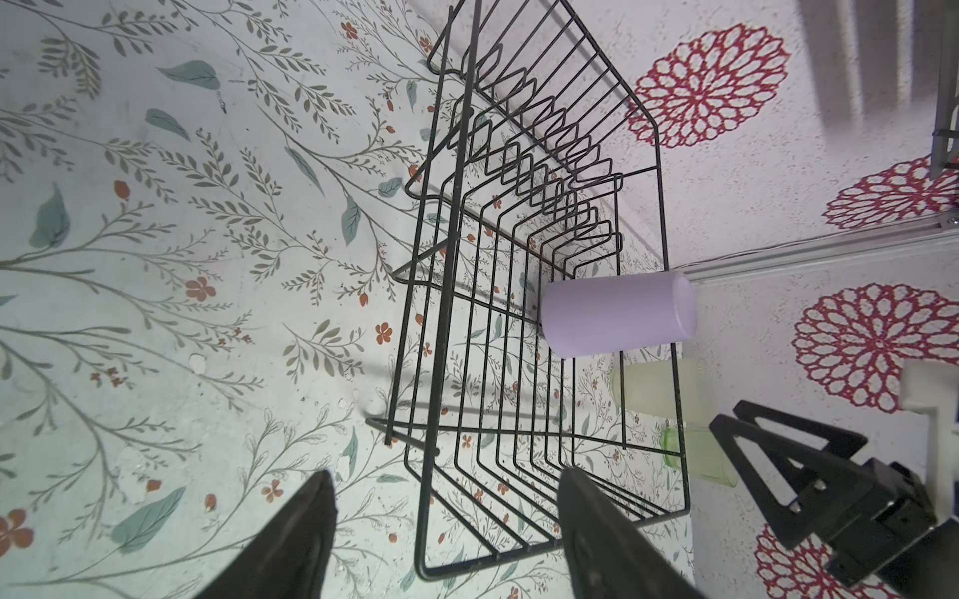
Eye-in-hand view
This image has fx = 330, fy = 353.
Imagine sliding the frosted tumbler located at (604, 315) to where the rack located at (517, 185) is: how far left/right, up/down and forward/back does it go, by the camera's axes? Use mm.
left 76, up 143 and forward 64
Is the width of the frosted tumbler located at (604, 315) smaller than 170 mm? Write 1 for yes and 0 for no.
1
